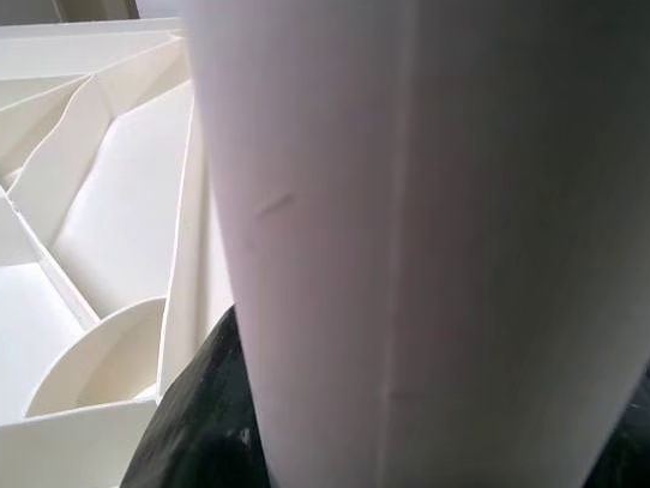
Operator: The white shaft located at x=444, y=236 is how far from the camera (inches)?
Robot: Roughly 1.8 inches.
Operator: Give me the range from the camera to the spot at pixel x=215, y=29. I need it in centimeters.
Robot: Roughly 4.7 centimeters.
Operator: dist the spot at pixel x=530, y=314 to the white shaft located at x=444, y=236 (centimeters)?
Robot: Roughly 1.3 centimeters.
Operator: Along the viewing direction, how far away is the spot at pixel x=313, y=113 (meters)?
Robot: Roughly 0.045 meters.
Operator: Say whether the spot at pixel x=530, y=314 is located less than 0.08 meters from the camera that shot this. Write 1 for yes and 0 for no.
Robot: 1
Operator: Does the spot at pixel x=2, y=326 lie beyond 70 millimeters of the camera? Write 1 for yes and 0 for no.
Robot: 1
